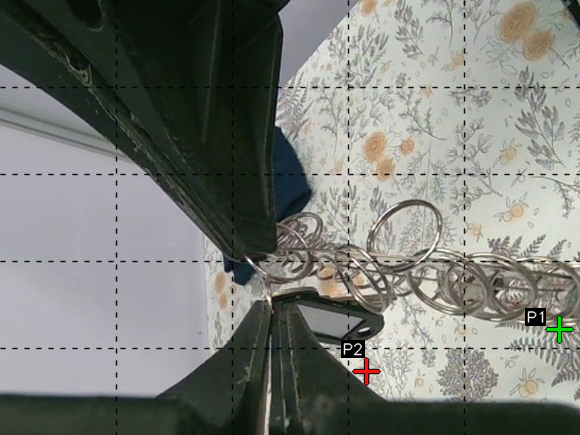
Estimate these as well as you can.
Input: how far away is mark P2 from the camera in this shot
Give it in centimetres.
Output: I'd say 54.0 centimeters.
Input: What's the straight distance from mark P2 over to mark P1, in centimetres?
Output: 22.3 centimeters or so.
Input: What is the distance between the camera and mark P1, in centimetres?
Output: Roughly 38.3 centimeters.
